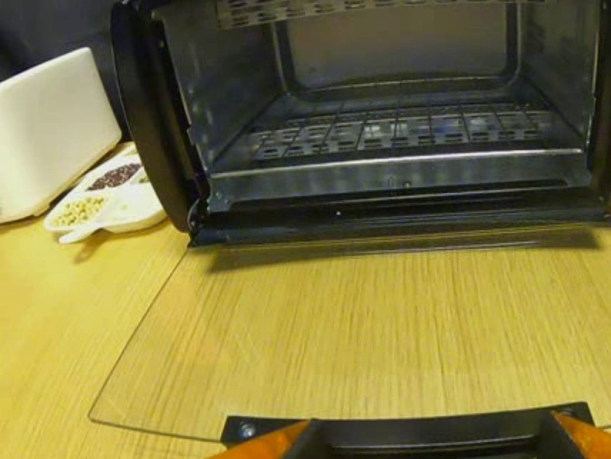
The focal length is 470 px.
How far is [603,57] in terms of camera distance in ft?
0.56

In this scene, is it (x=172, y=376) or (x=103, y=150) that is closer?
(x=172, y=376)

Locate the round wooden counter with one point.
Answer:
(3, 383)

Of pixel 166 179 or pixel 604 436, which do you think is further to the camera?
pixel 166 179

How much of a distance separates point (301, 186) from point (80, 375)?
184mm

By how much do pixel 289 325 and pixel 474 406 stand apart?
0.345 ft

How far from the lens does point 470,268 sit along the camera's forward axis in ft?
0.78

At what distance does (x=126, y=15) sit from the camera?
207mm

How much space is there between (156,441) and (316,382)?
0.08 metres

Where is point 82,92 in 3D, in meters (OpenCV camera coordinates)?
(-0.283, -0.179, 0.486)

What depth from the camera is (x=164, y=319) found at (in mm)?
257

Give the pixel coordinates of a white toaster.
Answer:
(24, 133)

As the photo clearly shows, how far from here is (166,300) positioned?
0.27m

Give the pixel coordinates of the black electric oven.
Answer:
[417,90]

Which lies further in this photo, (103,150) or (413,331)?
(103,150)

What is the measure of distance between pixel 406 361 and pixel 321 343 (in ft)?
0.14

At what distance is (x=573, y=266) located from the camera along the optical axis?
215 millimetres

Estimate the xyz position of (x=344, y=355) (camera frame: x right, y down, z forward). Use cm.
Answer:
(1.6, 6.6, 20.5)

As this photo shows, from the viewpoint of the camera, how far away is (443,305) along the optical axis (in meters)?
0.22

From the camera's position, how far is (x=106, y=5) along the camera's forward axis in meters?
0.54
